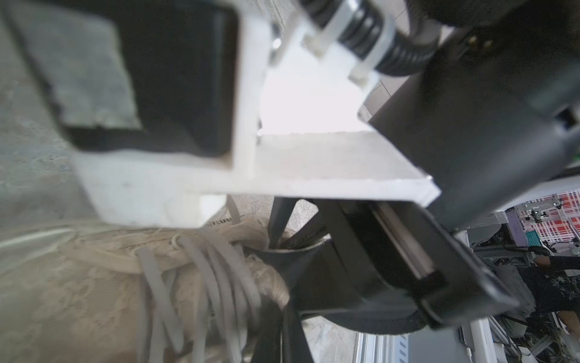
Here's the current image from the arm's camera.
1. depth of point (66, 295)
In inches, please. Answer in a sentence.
The camera is 4.9 inches from point (66, 295).
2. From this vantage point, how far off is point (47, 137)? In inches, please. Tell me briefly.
Close to 5.6 inches.
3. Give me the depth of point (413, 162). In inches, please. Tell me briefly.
About 2.4 inches from the camera.
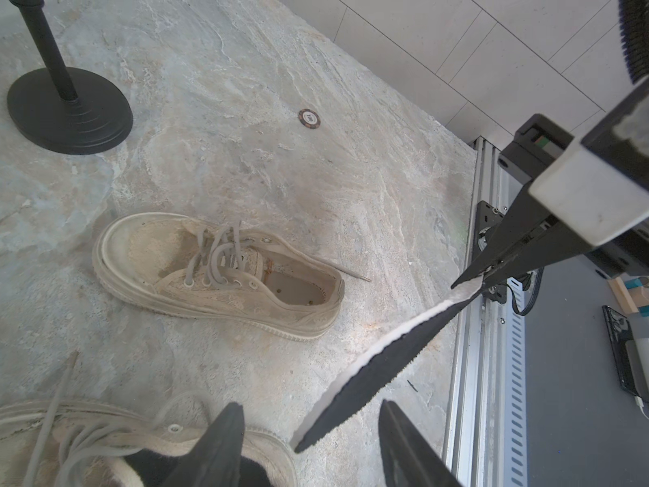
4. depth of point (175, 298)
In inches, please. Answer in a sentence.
The camera is 9.3 inches from point (175, 298).
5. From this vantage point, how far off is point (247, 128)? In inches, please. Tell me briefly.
Close to 16.1 inches.
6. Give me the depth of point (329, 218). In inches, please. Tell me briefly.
About 15.8 inches from the camera.
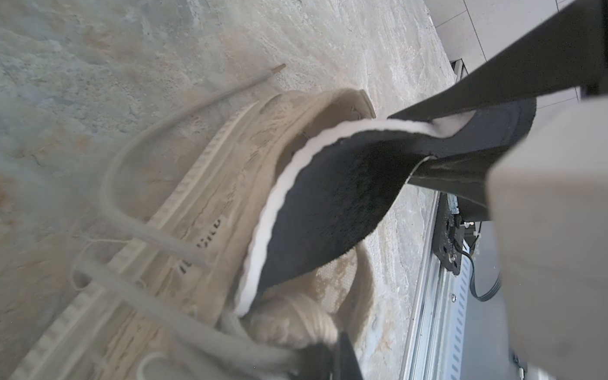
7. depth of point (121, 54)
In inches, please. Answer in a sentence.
The camera is 6.1 inches from point (121, 54).
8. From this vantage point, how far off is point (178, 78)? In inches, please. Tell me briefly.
Close to 6.8 inches.
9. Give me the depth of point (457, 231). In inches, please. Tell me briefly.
About 15.6 inches from the camera.
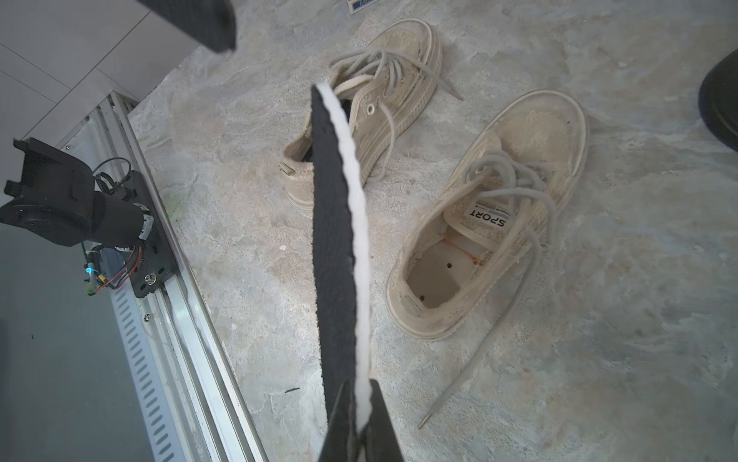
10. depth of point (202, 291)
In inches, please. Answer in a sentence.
The camera is 13.9 inches from point (202, 291).
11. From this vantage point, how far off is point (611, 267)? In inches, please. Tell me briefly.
Close to 9.3 inches.
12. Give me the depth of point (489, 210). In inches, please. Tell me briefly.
About 8.9 inches from the camera.
